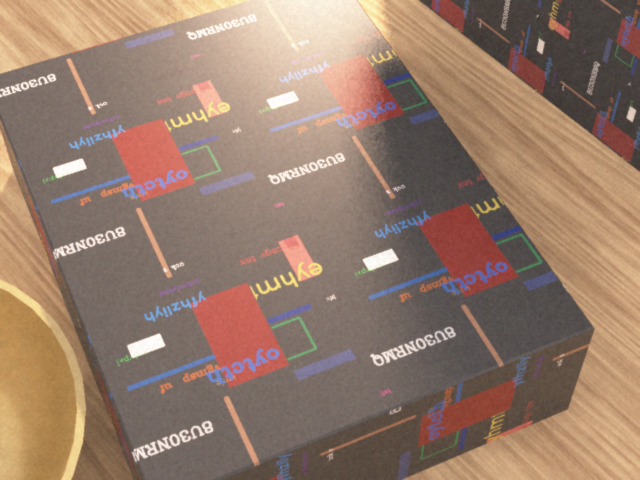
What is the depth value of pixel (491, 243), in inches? 17.0 inches
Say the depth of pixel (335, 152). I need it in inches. 18.1 inches
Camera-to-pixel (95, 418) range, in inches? 17.8 inches
